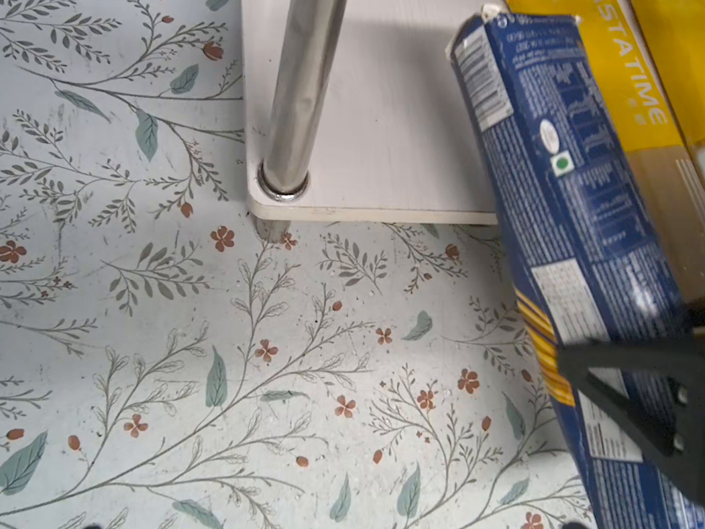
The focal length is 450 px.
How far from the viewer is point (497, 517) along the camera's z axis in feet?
0.976

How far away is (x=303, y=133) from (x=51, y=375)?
0.197 m

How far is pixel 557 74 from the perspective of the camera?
0.829ft

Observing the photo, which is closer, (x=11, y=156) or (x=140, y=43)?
(x=11, y=156)

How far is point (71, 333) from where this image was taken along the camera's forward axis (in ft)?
0.869

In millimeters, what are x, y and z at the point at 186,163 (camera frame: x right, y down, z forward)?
(-120, -67, 324)

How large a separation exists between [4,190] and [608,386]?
0.371 m

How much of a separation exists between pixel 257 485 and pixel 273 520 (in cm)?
2.1

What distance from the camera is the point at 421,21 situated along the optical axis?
342 mm

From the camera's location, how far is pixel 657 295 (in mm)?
229

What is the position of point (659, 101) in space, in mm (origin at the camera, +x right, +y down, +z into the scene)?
(216, -107, 338)

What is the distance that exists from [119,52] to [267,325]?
0.225 metres

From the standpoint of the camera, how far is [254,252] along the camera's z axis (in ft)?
1.034

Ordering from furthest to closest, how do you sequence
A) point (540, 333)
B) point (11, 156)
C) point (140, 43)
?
point (140, 43) > point (11, 156) > point (540, 333)

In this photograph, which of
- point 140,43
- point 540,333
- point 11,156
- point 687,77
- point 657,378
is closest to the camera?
point 657,378

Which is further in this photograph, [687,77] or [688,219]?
[687,77]

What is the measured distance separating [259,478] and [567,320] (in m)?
0.195

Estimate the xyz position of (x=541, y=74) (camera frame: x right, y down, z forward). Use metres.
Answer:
(0.099, -0.093, 0.250)

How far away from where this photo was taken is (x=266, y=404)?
0.924ft

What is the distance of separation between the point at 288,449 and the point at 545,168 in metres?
0.210

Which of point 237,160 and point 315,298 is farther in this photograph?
point 237,160

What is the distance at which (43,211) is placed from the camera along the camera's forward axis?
11.24 inches

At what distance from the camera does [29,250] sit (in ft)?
0.901
